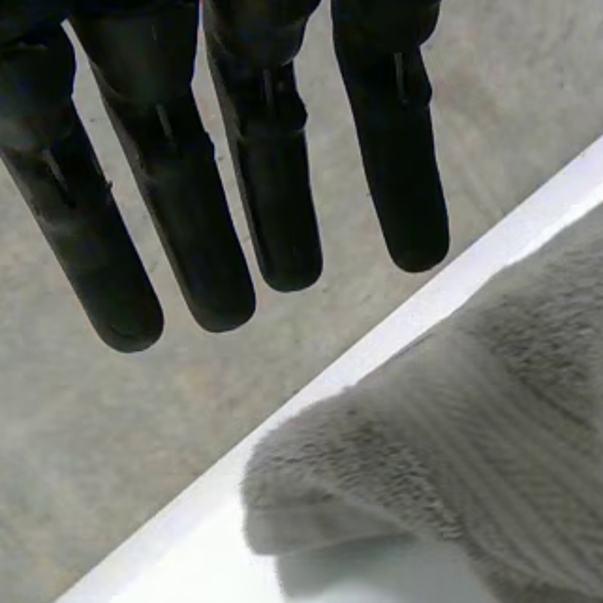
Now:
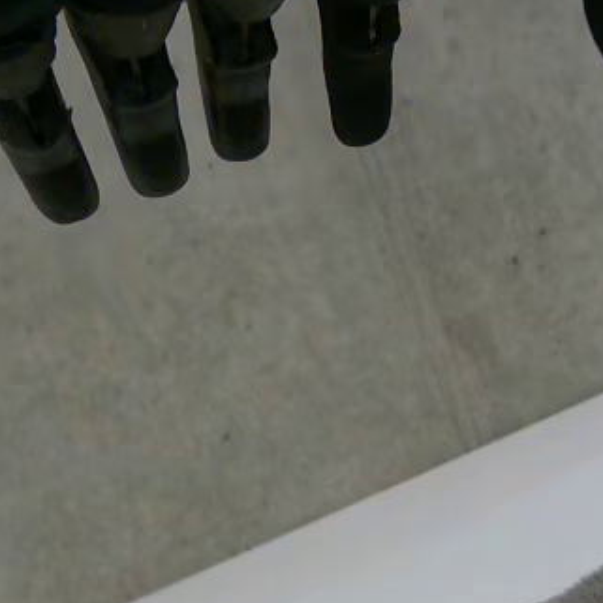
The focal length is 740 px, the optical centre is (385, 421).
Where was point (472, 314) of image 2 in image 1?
[455, 69]
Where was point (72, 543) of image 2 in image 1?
[123, 436]
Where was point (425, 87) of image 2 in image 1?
out of view
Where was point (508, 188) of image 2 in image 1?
out of view
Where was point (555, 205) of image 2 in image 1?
out of view
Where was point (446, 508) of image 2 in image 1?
[479, 277]
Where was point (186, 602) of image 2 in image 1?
[247, 455]
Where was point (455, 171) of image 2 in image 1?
out of view
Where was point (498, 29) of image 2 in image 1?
out of view
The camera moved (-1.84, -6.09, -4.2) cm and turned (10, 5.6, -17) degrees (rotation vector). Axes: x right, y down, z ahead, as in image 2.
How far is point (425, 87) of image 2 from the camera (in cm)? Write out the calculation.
Match in image 1: out of view, so can't triangulate
Depth ≈ 65.9 cm
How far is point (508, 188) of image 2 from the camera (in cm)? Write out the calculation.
Match in image 1: out of view, so can't triangulate
Depth ≈ 68.7 cm
